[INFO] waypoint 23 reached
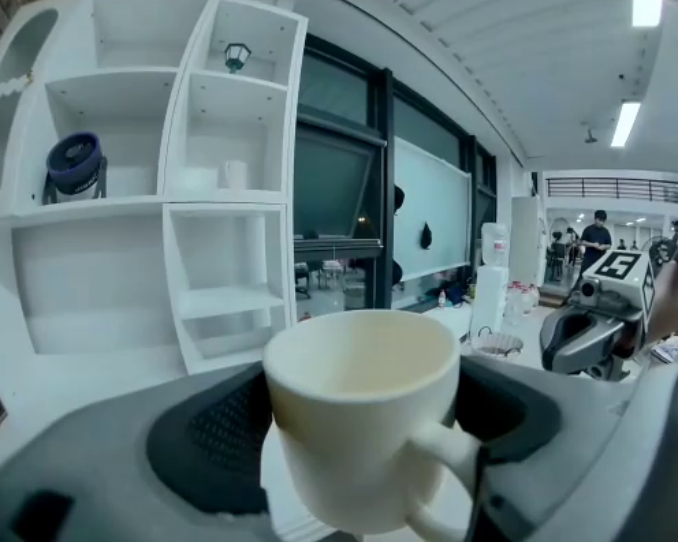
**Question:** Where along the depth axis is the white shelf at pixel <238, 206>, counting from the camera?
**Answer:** 0.45 metres

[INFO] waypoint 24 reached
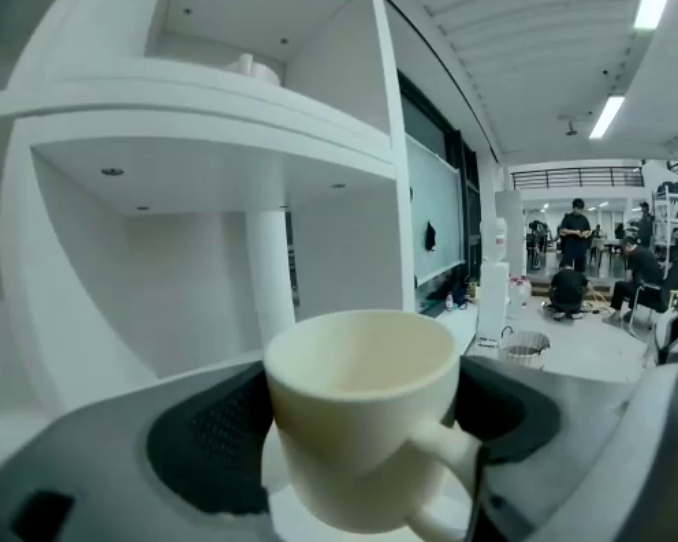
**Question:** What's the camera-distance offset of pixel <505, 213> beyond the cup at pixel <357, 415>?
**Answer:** 2.62 metres

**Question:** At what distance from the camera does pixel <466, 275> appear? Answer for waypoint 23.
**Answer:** 2.54 metres

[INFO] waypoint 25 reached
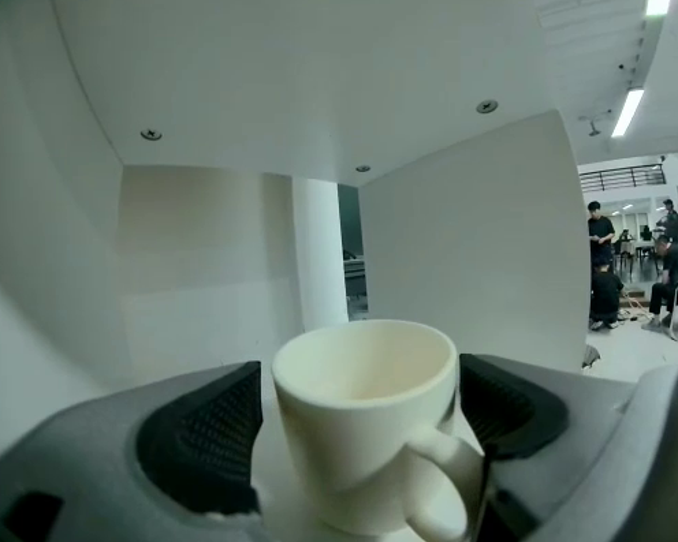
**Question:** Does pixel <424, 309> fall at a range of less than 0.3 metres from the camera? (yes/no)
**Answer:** Yes

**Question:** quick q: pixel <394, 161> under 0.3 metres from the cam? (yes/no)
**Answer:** Yes

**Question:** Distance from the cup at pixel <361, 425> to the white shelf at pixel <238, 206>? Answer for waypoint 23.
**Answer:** 0.50 metres

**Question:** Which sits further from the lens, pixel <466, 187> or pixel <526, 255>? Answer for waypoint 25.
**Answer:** Pixel <466, 187>

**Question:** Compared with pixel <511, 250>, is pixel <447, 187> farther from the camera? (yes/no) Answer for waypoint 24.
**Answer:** No

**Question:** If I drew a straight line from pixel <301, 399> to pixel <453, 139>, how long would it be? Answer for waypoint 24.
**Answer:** 3.24 metres

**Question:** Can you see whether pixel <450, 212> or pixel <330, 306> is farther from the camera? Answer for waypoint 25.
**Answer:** Pixel <330, 306>

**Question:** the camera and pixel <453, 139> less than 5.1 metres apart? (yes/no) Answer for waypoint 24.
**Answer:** Yes

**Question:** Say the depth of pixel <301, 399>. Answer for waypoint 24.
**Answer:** 0.06 metres

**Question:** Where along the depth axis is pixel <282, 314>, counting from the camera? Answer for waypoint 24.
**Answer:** 0.45 metres

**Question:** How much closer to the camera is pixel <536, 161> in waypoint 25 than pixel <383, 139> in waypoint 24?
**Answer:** 0.08 metres

